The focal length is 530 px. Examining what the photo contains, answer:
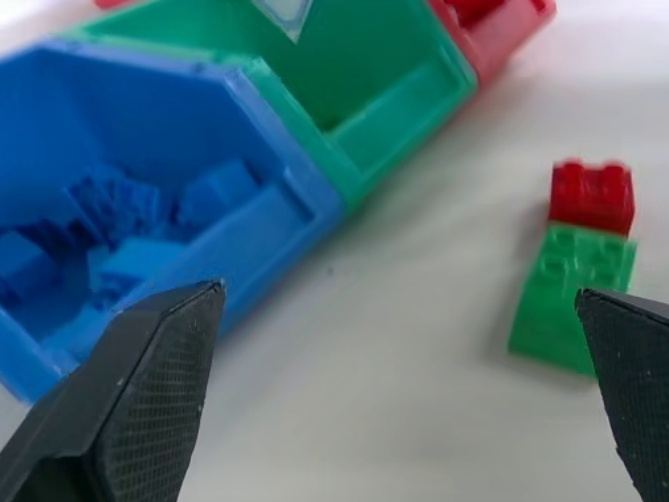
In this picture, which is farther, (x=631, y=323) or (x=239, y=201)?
(x=239, y=201)

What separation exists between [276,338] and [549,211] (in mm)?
125

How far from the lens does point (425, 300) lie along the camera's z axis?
0.668 ft

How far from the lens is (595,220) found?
205mm

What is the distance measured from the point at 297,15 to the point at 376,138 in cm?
12.5

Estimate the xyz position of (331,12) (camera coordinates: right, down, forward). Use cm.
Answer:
(-0.1, -13.0, 29.0)

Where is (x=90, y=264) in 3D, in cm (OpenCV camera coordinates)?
(-11.0, 0.6, 24.3)

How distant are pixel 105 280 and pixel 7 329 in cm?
5.8

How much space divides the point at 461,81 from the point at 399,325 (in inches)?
5.33

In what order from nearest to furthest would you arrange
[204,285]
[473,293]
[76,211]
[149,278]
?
[204,285] → [149,278] → [473,293] → [76,211]

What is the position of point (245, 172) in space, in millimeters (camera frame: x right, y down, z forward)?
(-35, -31, 213)

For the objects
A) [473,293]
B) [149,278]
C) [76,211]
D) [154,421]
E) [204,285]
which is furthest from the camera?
[76,211]

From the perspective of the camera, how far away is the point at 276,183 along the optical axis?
19.1 cm

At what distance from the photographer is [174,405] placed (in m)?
0.074

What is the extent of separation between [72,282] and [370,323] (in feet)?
0.453

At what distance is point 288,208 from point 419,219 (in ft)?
0.250

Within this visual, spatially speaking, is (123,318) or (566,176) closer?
(123,318)

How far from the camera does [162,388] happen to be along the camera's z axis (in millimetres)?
71

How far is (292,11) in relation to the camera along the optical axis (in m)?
0.302

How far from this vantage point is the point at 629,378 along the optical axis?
0.080m

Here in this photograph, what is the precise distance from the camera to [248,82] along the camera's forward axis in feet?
0.640

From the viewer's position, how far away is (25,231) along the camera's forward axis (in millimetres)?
252
